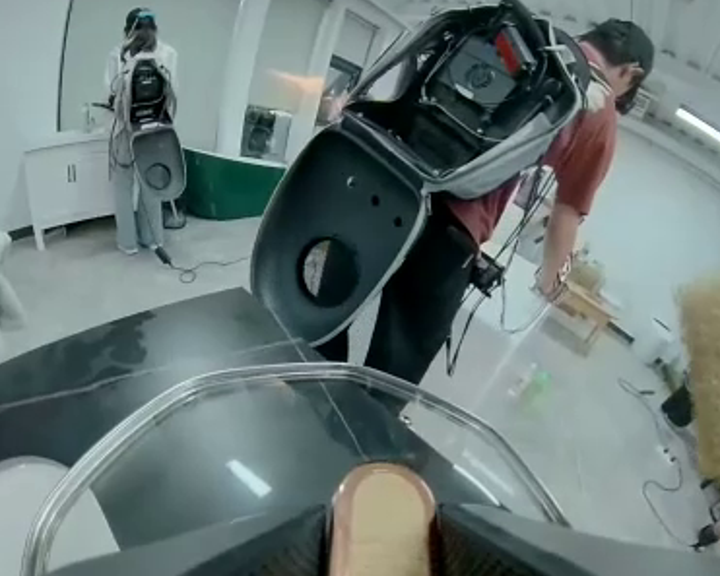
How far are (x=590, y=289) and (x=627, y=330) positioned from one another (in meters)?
1.001

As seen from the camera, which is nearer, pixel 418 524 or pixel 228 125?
pixel 418 524

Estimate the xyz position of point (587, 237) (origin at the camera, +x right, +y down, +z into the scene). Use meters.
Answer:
(2.946, -0.814, 3.303)

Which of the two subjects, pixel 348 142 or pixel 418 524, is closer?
pixel 418 524

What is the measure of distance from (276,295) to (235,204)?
8.141ft

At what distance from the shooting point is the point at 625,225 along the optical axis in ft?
9.719

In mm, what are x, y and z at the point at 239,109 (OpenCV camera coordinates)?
(-1243, -1897, 2878)

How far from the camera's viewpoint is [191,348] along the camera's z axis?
8.87 inches

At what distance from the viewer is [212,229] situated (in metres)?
2.475

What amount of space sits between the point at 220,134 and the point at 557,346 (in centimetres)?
393.3

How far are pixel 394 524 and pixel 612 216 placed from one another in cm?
449.7

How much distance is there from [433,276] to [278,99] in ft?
11.724

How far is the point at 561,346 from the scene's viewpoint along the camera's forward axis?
227.2cm

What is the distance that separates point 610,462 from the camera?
44.90 inches

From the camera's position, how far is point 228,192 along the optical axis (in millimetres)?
2667

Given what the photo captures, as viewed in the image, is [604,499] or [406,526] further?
[604,499]

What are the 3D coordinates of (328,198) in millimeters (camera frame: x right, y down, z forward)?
(-63, -180, 600)

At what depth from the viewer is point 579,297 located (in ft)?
7.701

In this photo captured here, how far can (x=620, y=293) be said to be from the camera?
3088 mm

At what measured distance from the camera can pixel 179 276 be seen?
1714mm

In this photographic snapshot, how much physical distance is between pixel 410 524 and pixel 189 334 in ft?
0.783

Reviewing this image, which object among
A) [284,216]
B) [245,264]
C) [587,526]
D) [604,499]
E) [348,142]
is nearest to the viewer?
[348,142]

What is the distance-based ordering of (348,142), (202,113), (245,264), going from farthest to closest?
(202,113)
(245,264)
(348,142)
